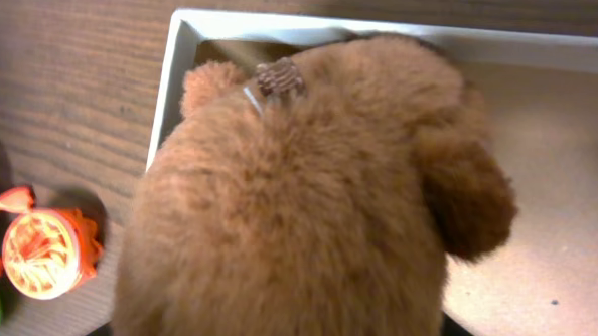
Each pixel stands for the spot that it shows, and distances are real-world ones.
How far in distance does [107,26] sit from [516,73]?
0.782 ft

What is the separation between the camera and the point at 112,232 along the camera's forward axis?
7.97 inches

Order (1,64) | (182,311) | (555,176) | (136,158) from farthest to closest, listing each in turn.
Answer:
(1,64) > (136,158) > (555,176) > (182,311)

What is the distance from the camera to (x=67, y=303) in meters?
0.21

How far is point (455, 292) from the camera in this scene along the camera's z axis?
0.16 metres

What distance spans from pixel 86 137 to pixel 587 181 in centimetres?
27.9

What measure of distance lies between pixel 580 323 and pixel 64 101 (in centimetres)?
31.3

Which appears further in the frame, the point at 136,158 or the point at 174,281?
the point at 136,158

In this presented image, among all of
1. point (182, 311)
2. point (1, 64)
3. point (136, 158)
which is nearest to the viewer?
point (182, 311)

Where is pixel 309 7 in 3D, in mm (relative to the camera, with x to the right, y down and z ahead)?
(6, -89, 181)

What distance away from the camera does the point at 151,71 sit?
0.652 ft

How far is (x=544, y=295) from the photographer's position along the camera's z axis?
0.16 meters

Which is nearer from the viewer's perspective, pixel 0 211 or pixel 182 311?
pixel 182 311

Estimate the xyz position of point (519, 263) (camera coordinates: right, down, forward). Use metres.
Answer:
(0.106, 0.046, 0.159)

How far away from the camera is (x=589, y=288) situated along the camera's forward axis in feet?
0.50

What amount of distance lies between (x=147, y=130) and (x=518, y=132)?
0.20 m

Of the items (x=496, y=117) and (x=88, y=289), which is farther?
(x=88, y=289)

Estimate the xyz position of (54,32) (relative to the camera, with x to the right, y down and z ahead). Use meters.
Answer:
(-0.165, -0.091, 0.212)

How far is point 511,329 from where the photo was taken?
6.26 inches

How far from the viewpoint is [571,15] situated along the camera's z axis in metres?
0.16

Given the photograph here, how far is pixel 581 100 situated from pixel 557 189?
0.04 m

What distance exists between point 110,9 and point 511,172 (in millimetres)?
252

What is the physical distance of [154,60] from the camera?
19.8 cm
